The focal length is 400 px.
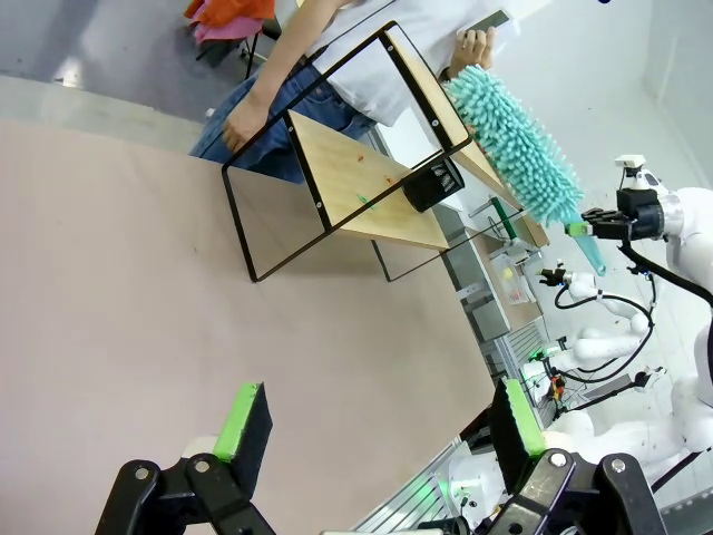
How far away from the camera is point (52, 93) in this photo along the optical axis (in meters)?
1.15

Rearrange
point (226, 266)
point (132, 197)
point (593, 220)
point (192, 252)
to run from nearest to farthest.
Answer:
point (132, 197) → point (192, 252) → point (226, 266) → point (593, 220)

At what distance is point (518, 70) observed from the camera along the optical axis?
2.40m

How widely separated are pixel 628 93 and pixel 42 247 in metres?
4.17

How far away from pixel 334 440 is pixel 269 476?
13.6 cm

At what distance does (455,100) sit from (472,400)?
0.74 m

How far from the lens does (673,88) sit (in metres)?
2.34

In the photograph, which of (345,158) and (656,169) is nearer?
(345,158)

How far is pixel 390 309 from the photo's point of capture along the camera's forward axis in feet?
2.80

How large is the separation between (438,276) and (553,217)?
574 millimetres

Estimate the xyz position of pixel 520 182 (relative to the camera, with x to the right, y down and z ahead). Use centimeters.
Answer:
(25.2, -14.0, 57.5)

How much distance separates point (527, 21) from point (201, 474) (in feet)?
8.82

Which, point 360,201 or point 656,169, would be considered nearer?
point 360,201

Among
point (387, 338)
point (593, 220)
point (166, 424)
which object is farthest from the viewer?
point (387, 338)

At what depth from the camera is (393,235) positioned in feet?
2.05

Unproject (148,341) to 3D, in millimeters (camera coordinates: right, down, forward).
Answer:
(-230, 75, 403)

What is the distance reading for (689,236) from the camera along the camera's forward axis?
1.784ft

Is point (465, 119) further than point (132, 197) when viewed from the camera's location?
Yes

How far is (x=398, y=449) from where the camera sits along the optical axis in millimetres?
661

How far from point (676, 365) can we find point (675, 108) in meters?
2.19

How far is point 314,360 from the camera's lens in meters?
0.60

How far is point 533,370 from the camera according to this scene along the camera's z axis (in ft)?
6.36

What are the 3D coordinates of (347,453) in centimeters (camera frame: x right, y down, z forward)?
(-1.4, 26.8, 56.4)
